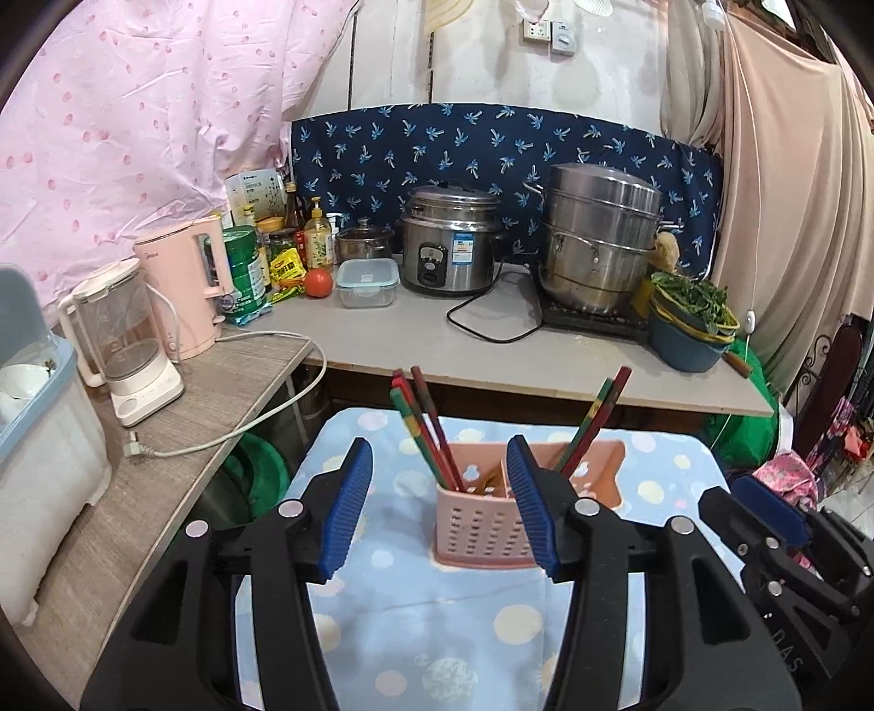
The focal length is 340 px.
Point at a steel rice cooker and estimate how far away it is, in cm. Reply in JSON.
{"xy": [450, 226], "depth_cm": 72.8}
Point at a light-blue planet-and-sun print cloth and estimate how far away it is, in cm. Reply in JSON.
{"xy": [417, 633], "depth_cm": 25.1}
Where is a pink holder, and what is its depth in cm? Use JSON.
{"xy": [480, 531], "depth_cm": 27.9}
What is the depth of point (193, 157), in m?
0.55
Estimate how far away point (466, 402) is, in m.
0.62
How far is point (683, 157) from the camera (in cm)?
69.9
